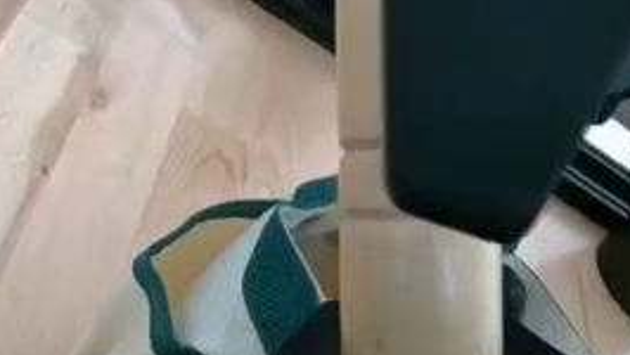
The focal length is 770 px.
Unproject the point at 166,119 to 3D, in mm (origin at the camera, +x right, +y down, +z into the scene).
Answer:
(-78, -30, 405)

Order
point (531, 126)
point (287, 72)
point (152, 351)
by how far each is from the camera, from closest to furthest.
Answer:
point (531, 126) < point (152, 351) < point (287, 72)

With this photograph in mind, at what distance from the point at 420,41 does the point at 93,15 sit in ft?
1.255

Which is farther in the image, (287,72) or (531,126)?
(287,72)

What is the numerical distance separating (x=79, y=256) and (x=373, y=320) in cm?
27.3

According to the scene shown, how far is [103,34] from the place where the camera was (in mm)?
411

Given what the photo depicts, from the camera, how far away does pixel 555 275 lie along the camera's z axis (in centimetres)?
53.5

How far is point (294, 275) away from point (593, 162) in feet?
1.614

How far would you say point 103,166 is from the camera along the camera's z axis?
1.190 feet

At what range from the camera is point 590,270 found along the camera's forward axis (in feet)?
1.866

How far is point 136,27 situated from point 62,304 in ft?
0.592

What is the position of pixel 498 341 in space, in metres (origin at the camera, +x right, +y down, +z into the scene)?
(0.019, 0.017, 0.078)

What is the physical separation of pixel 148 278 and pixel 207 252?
0.018 metres

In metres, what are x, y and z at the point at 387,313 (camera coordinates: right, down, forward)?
(0.007, 0.014, 0.075)

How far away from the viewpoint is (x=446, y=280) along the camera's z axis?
0.245 ft

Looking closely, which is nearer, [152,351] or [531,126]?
[531,126]

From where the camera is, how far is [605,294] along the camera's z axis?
56.3 cm

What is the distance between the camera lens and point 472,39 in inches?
2.38

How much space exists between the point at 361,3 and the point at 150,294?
0.478 feet

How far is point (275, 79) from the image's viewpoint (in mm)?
479

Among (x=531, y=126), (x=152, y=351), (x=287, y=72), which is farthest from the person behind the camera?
(x=287, y=72)

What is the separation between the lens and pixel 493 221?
0.197 ft
